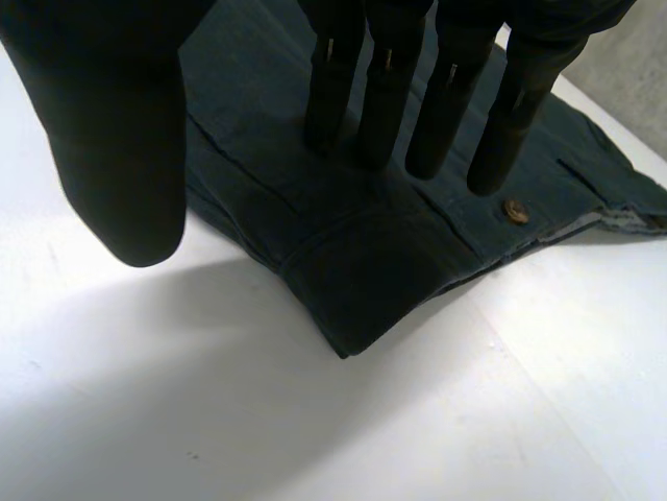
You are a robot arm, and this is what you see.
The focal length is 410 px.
Of the surface at (218,475) and the surface at (613,270), nearest the camera position is the surface at (218,475).
Given the surface at (505,404) and the surface at (97,327), the farther one from the lens is the surface at (505,404).
